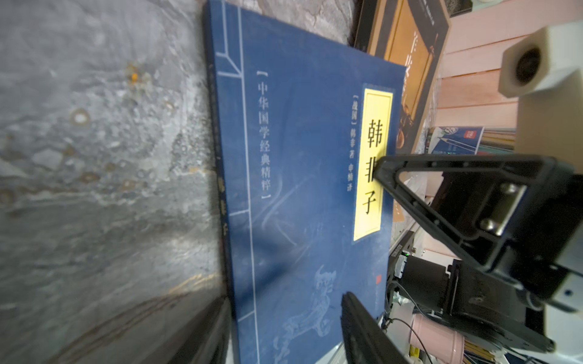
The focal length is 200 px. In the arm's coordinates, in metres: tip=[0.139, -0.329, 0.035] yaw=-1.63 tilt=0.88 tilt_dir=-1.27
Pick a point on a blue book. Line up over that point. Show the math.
Blue book: at (306, 97)
Going straight down, the gripper lands at: (275, 293)
Offset right in the picture ≈ 0.020 m
Offset up in the picture ≈ 0.087 m
Picture right, in the arm's axes = (cos(yaw), sin(yaw)) = (cos(-1.63), sin(-1.63)) = (-0.059, -0.998)
Picture up, in the arm's axes = (-sin(yaw), cos(yaw)) = (0.998, -0.059)
Move = offset right * picture right + offset up * picture up = 0.020 * (-0.059, -0.998) + 0.087 * (0.998, -0.059) = (0.086, -0.025) m
Goal = tip + move = (0.139, -0.329) + (0.086, -0.025) = (0.225, -0.354) m
Distance to move = sqrt(0.086^2 + (-0.025)^2) = 0.090 m
Lined up to begin with (within 0.02 m)? 0.090 >= 0.02, so no
